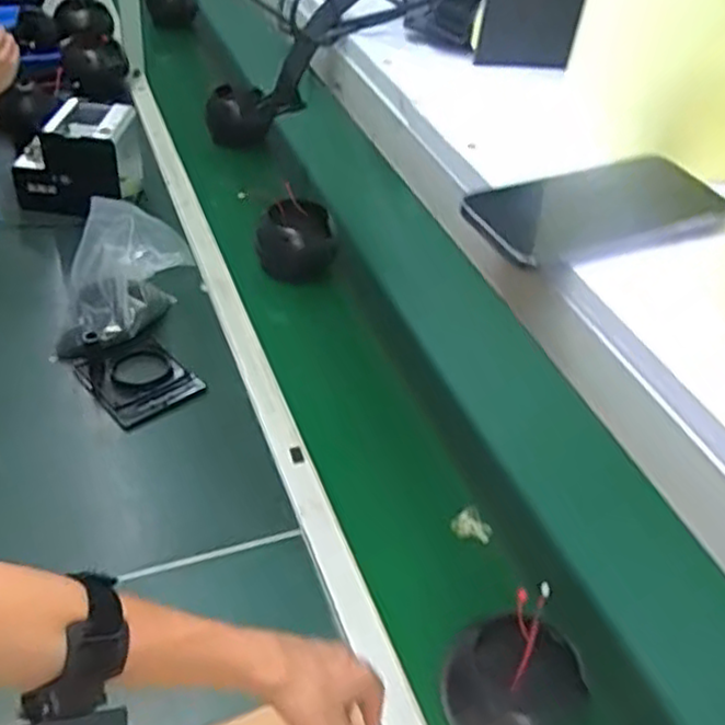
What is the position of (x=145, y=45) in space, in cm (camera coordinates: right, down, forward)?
(-49.3, -71.9, 174.4)

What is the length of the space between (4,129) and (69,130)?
0.578 ft

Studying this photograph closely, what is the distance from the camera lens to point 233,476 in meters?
0.878

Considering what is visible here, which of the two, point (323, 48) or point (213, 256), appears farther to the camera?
point (213, 256)

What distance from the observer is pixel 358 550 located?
1156 millimetres

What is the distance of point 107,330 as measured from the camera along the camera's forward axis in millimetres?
1015

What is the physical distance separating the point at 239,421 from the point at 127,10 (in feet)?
4.004

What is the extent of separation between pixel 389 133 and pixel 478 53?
0.100 meters

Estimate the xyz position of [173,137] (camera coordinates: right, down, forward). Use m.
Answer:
(-0.410, -0.488, 1.668)

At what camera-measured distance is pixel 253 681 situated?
0.487 meters

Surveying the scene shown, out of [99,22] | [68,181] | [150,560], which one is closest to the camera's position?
[150,560]

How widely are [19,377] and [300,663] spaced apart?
2.365ft

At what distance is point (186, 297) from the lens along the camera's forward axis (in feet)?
3.826

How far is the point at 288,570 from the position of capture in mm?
823

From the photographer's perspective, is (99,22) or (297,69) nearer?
(297,69)

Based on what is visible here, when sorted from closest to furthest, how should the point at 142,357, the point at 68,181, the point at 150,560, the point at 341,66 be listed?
the point at 341,66
the point at 150,560
the point at 142,357
the point at 68,181

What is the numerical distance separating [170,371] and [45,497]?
219 millimetres

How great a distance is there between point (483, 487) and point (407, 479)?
0.116 meters

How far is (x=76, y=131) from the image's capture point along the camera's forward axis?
4.129 ft

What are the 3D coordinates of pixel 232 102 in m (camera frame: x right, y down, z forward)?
(-0.258, -0.517, 1.529)

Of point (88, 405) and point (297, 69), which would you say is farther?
point (88, 405)

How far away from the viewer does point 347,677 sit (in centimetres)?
54.4

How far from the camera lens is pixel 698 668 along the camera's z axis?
3.080 feet
